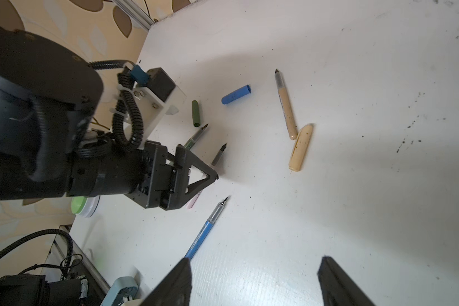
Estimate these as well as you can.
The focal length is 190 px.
Operator: How far away along the pointing direction is the green pen at pixel (x=192, y=140) from the gripper fingertips? Reply in plain English.
Robot: Still 0.275 m.
Operator: Quick check: fingertips to the slim blue pen at pixel (x=213, y=218), along the approach axis, how far? Reply in plain English.
Robot: About 0.154 m.
Operator: need to line the fingers up with the slim blue pen at pixel (x=213, y=218), which way, left or right? Reply in plain English.
Robot: Confirmed: left.
Operator: Which way should the end effector shift to line up with the green pen at pixel (x=192, y=140), left or right? Reply in plain English.
Robot: That's left.
